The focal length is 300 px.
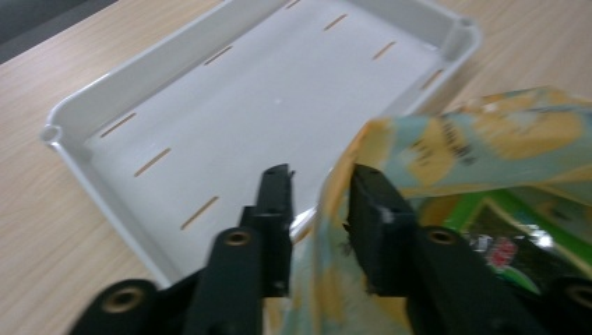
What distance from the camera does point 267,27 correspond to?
0.325 metres

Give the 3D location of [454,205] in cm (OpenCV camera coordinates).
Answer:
(10.3, 2.5, 19.7)

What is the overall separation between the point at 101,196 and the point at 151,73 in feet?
0.405

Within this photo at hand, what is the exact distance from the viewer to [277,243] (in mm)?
80

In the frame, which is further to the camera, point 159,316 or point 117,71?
point 117,71

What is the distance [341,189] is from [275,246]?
1.26 inches

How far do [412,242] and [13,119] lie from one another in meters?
0.353

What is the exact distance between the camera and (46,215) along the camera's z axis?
0.754ft

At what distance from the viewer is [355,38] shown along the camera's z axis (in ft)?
1.046

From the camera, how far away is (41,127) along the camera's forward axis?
0.268 m

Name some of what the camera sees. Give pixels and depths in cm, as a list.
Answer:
- tray (76, 119): 24.1 cm
- green packet (529, 236): 18.8 cm

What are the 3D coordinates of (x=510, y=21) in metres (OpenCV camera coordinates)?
(0.239, -0.164, 0.336)

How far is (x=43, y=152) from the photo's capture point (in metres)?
0.256

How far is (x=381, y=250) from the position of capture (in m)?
0.074

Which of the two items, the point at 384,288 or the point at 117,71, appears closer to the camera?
the point at 384,288

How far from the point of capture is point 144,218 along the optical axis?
0.224m

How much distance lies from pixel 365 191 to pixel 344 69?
238mm
